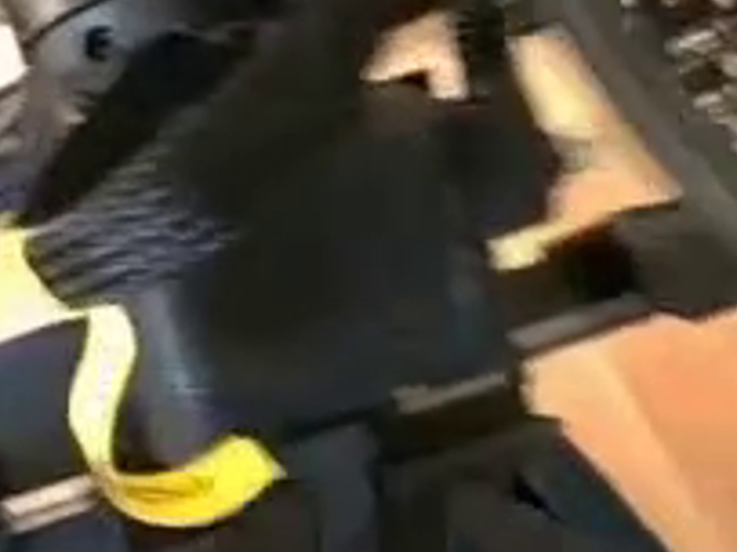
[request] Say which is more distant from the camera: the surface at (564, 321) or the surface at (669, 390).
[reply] The surface at (669, 390).
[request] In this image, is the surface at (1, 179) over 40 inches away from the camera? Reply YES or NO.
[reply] NO.
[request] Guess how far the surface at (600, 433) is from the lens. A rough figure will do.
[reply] 14 inches.
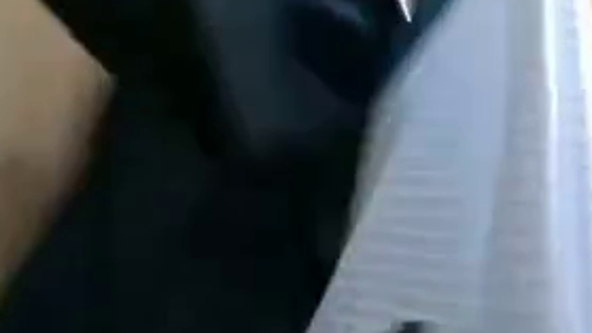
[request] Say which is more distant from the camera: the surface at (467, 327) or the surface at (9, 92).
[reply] The surface at (9, 92).
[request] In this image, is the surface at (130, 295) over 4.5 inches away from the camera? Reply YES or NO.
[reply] YES.
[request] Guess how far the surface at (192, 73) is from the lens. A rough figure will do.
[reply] 5 inches.
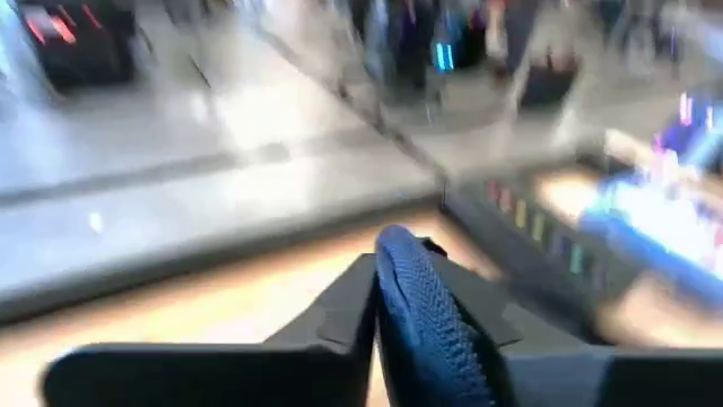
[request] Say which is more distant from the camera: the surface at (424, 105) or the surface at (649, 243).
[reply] The surface at (424, 105).
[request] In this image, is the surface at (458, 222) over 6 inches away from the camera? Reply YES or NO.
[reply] YES.
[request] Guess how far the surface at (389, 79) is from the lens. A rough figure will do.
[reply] 111 inches.
